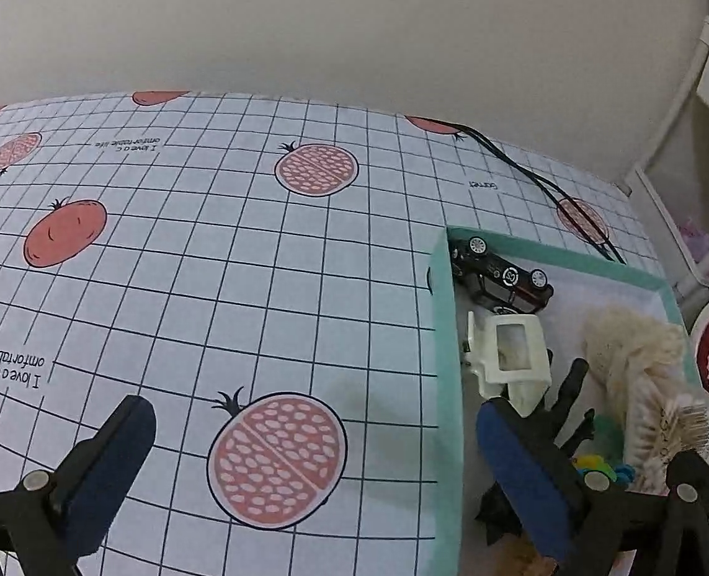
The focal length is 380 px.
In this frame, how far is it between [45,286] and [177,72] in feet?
1.107

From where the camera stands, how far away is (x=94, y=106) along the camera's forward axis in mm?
308

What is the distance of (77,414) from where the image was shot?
15.0cm

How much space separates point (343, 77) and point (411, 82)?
8.0cm

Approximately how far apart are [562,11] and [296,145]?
35.2 centimetres

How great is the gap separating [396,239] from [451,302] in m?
0.077

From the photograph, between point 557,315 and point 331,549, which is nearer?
point 331,549

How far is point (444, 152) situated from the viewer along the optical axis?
334 millimetres

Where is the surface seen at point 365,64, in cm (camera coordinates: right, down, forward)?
(1.8, -25.8, 38.7)

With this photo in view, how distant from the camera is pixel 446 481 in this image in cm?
16.0

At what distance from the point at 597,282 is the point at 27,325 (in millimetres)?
401

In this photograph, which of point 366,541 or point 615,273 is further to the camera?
point 615,273

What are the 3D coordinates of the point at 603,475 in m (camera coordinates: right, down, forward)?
(0.061, 0.044, 0.068)

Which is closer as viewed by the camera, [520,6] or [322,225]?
[322,225]

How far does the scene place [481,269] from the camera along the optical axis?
0.704ft

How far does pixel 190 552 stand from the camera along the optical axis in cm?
12.8

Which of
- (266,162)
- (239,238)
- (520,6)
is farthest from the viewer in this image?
(520,6)

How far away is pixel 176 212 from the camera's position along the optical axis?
23.9 cm

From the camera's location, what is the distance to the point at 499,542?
15.1 centimetres

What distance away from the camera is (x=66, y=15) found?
0.943ft

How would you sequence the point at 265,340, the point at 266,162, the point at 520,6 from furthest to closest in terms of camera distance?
the point at 520,6 > the point at 266,162 > the point at 265,340

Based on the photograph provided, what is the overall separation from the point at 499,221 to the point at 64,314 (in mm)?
318

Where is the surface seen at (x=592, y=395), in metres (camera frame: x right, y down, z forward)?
(0.158, 0.068, 0.207)
